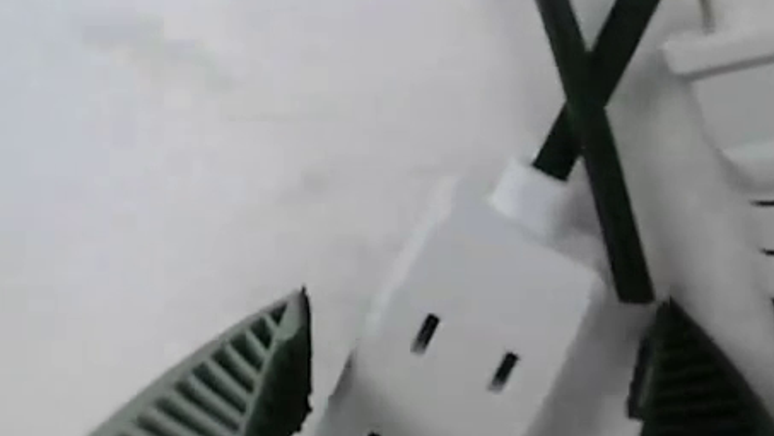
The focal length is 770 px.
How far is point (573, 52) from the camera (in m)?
0.108
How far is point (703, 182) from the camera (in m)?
0.115
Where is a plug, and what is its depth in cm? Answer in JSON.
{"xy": [436, 402], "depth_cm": 11.0}
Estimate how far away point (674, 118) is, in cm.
11.4
